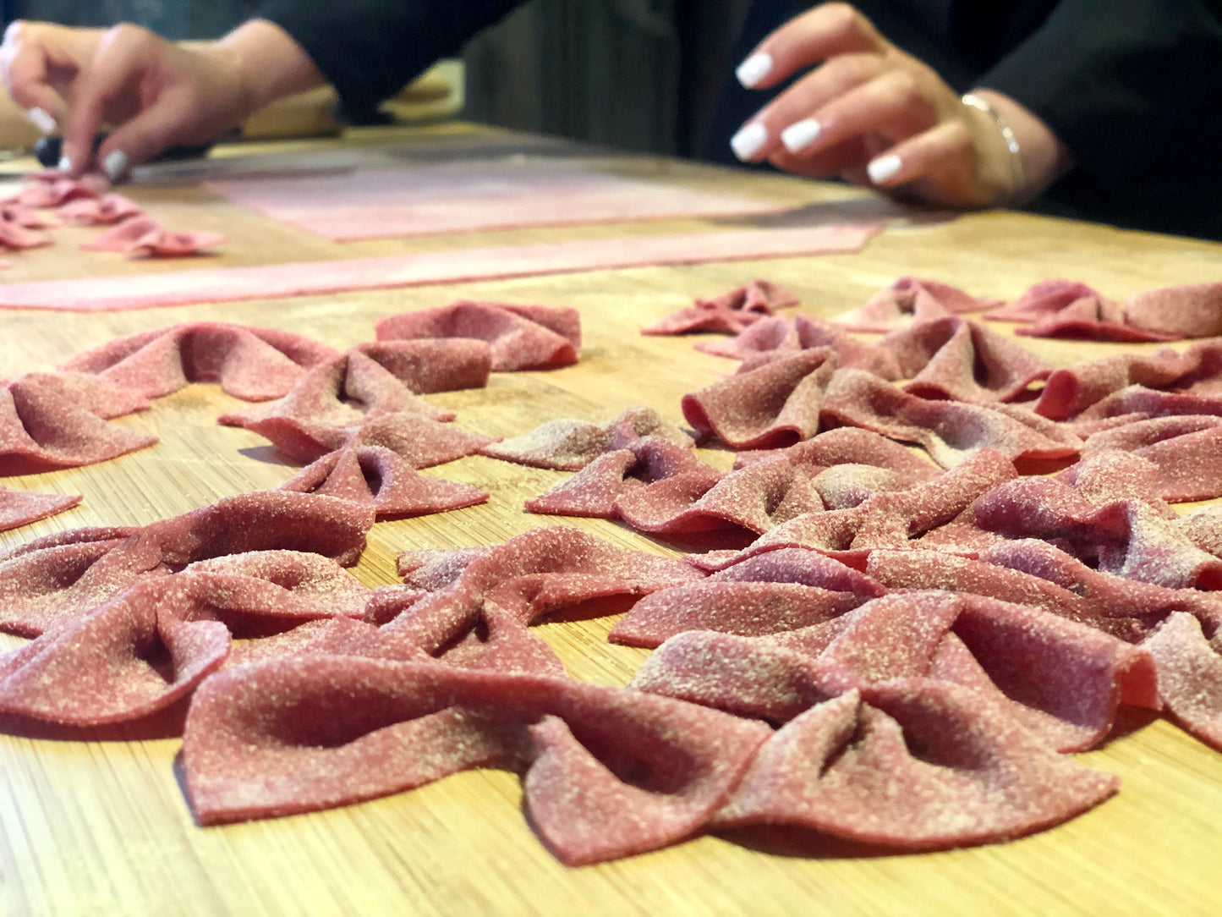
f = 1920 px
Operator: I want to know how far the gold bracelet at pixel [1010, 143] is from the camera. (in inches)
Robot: 35.1 in
